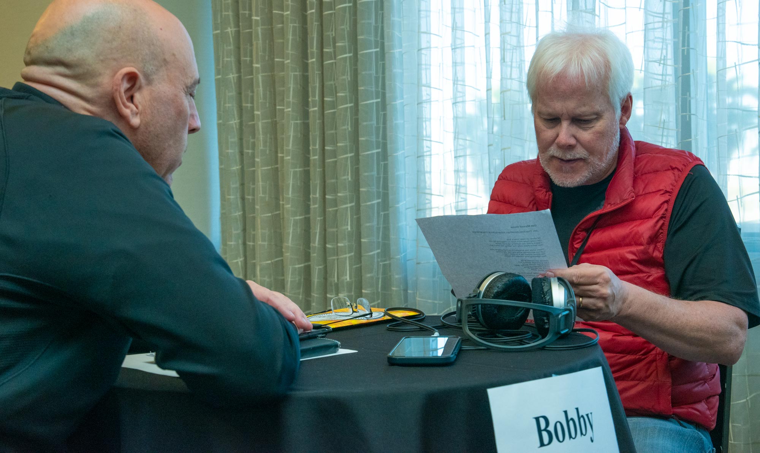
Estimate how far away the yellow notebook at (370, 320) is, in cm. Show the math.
Endpoints: (311, 323), (419, 314)
Real size ≈ 23.7 cm
Apparent size = √((419 - 311)² + (323 - 314)²) = 108 px
Focal length ≈ 570 px
Depth = focal length × real size / apparent size = 570 × 23.7 / 108 = 125.1 cm
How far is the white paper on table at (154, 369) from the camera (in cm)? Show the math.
Endpoints: (125, 358), (354, 352)
Real size ≈ 37.2 cm
Apparent size = √((354 - 125)² + (358 - 352)²) = 229 px
Depth = focal length × real size / apparent size = 570 × 37.2 / 229 = 92.6 cm
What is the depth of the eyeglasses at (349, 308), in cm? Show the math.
Endpoints: (331, 305), (370, 308)
Real size ≈ 9.4 cm
Apparent size = √((370 - 331)² + (308 - 305)²) = 39 px
Depth = focal length × real size / apparent size = 570 × 9.4 / 39 = 137.4 cm
